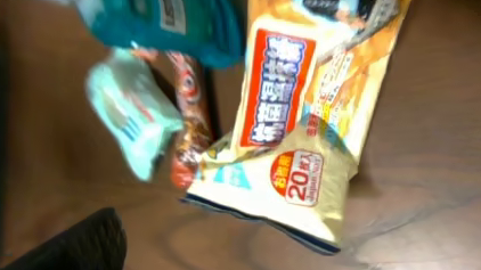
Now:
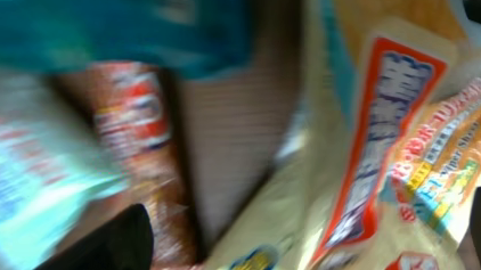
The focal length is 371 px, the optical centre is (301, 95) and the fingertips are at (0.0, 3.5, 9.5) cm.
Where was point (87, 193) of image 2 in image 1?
[166, 128]
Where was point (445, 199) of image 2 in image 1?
[341, 126]
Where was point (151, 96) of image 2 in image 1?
[191, 76]
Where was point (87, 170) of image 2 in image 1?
[165, 115]
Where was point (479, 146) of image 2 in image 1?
[354, 90]
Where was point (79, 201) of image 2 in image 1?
[163, 132]
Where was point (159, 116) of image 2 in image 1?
[192, 86]
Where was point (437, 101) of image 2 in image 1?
[322, 64]
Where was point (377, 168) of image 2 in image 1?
[283, 100]
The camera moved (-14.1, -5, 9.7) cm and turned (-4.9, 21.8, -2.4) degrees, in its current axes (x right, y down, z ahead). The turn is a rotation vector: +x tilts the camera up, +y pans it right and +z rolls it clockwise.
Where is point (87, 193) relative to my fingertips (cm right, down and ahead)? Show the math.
Same point in image 1: (166, 128)
Lens distortion: small
Without the rotation = (166, 128) rotated by (4.9, -21.8, 2.4) degrees = (-31, 90)
Parallax in x = -31 - 87 = -118 px
Pixels from centre = -31 - 301 = -332 px
Depth = (focal length × move right - pixels from centre × move ahead) / parallax = (371 × (-14.1) - (-332) × 9.7) / (-118) = (-5231.1 - (-3220.4)) / (-118) = -2010.7 / (-118) = 17.0 cm
Right of the camera = (x - centre x) × depth / focal length = (87 - 301) × 17.0 / 371 = -9.8 cm
Down from the camera = (y - centre y) × depth / focal length = (193 - 95) × 17.0 / 371 = 4.5 cm
From the fingertips = (right, down, depth) - fingertips = (-9.8, 4.5, 17.0) - (0.0, 3.5, 9.5) = (-9.8, 1.0, 7.5) cm
Between the fingers? no
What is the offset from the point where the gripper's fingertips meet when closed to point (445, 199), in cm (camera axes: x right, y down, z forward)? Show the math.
Same point in image 1: (341, 126)
Lens distortion: small
Without the rotation = (341, 126) rotated by (4.9, -21.8, 2.4) degrees = (196, 93)
Parallax in x = 196 - 445 = -249 px
Pixels from centre = 196 - 301 = -105 px
Depth = (focal length × move right - pixels from centre × move ahead) / parallax = (371 × (-14.1) - (-105) × 9.7) / (-249) = (-5231.1 - (-1018.5)) / (-249) = -4212.6 / (-249) = 16.9 cm
Right of the camera = (x - centre x) × depth / focal length = (445 - 301) × 16.9 / 371 = 6.6 cm
Down from the camera = (y - centre y) × depth / focal length = (199 - 95) × 16.9 / 371 = 4.7 cm
From the fingertips = (right, down, depth) - fingertips = (6.6, 4.7, 16.9) - (0.0, 3.5, 9.5) = (6.6, 1.2, 7.4) cm
Between the fingers? no
